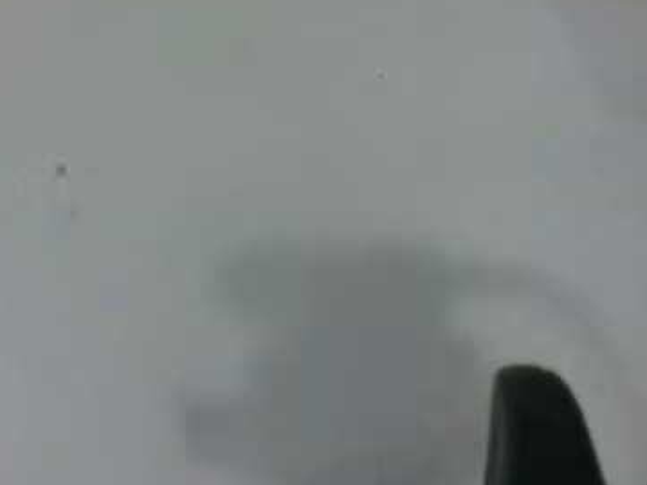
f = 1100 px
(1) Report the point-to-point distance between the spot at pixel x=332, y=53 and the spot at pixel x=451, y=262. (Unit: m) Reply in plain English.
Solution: Straight-line distance, the spot at pixel x=332, y=53 to the spot at pixel x=451, y=262: 0.109 m.
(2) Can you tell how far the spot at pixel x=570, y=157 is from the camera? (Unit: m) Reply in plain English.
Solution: The spot at pixel x=570, y=157 appears at a camera distance of 0.495 m.
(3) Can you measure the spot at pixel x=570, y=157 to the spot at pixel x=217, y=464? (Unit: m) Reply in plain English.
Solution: The distance from the spot at pixel x=570, y=157 to the spot at pixel x=217, y=464 is 0.211 m.
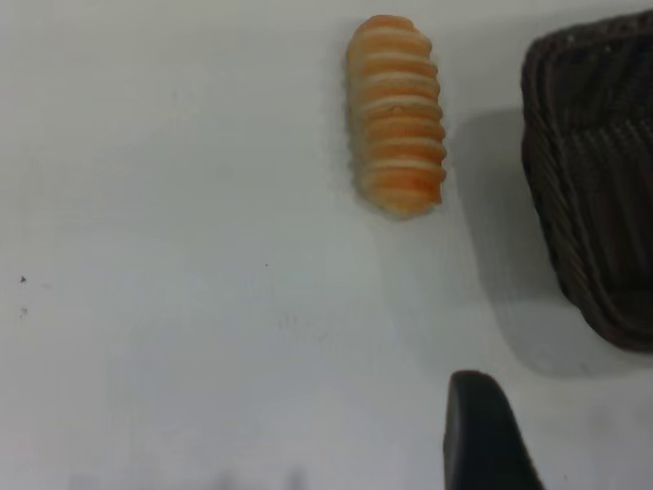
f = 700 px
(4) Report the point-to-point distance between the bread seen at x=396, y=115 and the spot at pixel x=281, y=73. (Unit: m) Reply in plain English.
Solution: Straight-line distance, the bread seen at x=396, y=115 to the spot at pixel x=281, y=73: 0.101 m.
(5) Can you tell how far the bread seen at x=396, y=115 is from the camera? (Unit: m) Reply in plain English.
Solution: The bread seen at x=396, y=115 appears at a camera distance of 0.474 m.
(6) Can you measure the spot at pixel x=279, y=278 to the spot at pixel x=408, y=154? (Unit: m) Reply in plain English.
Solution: The distance from the spot at pixel x=279, y=278 to the spot at pixel x=408, y=154 is 0.119 m.
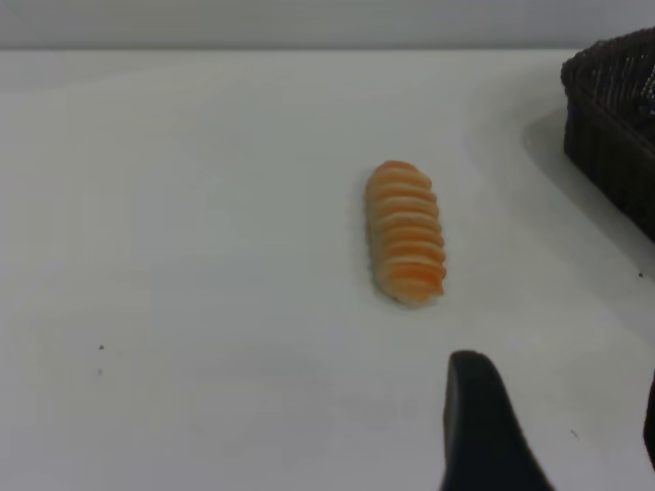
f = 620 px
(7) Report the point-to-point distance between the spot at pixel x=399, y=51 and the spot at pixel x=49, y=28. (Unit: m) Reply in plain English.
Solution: Straight-line distance, the spot at pixel x=399, y=51 to the spot at pixel x=49, y=28: 0.389 m.
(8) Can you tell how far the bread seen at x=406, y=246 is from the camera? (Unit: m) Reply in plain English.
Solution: The bread seen at x=406, y=246 appears at a camera distance of 0.523 m.
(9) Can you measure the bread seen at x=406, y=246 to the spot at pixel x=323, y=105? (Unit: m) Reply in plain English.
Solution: The distance from the bread seen at x=406, y=246 to the spot at pixel x=323, y=105 is 0.227 m.
